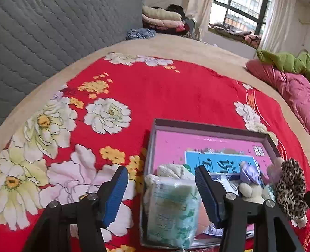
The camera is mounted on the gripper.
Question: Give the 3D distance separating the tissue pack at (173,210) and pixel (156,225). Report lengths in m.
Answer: 0.03 m.

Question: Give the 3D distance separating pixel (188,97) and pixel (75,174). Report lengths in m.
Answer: 0.34 m.

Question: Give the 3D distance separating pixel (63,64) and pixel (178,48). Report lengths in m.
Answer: 0.74 m.

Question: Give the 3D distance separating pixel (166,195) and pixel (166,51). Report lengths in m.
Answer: 0.82 m.

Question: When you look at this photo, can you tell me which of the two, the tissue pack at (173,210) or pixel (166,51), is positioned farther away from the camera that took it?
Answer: Pixel (166,51).

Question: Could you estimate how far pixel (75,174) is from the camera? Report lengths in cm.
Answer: 20 cm.

